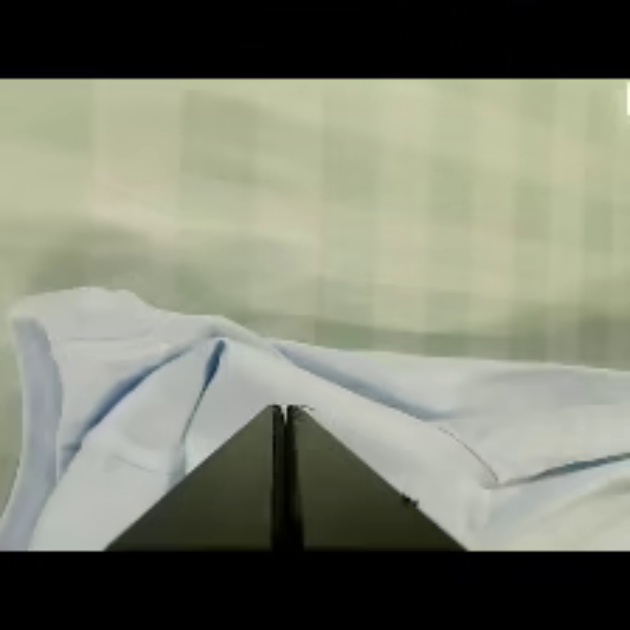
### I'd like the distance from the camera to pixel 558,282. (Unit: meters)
Around 0.454 meters.

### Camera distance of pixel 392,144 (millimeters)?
Around 364 millimeters.

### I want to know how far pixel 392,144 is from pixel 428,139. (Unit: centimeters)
Around 2.9 centimeters.

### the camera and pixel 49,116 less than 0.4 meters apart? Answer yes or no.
Yes.

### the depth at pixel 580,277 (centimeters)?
Around 46.9 centimeters.

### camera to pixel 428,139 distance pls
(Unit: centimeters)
Around 38.0 centimeters.

